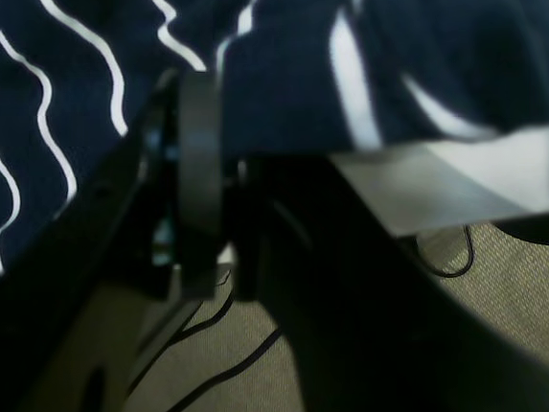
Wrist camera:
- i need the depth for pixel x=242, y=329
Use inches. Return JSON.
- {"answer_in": 48.2}
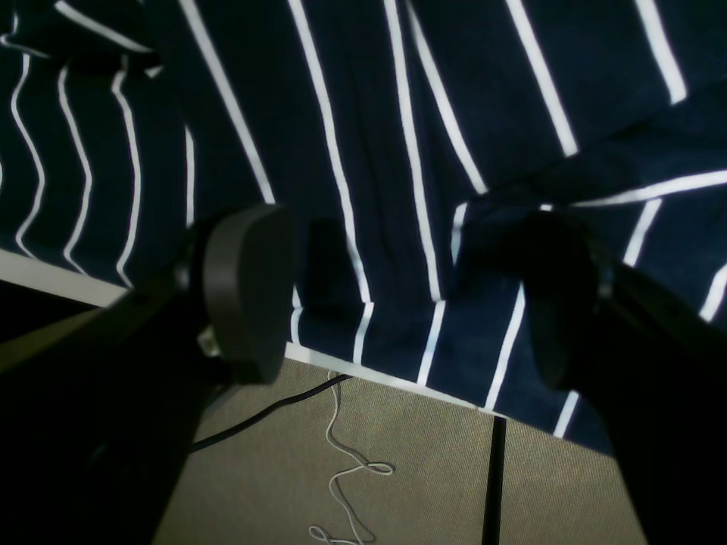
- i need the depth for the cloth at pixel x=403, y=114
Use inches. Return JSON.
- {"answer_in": 4.8}
